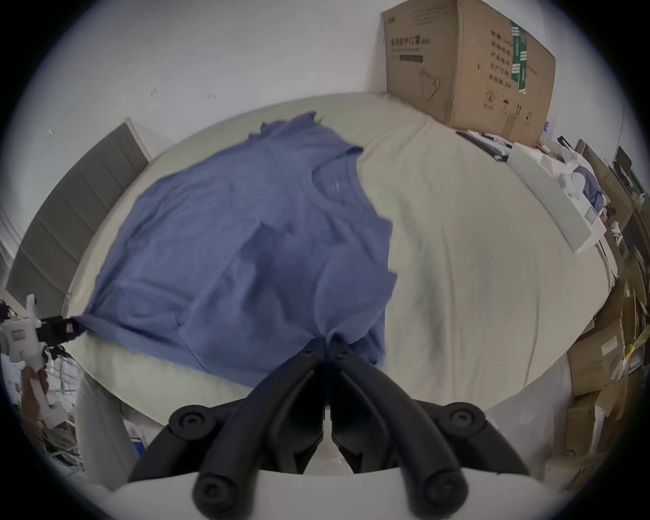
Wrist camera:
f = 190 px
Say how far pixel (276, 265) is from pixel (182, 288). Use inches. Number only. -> 6
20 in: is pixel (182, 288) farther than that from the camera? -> No.
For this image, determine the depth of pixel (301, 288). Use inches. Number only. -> 7
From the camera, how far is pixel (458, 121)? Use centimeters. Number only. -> 39
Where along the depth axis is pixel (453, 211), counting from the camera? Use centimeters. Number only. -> 21
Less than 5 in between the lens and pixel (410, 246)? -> No.
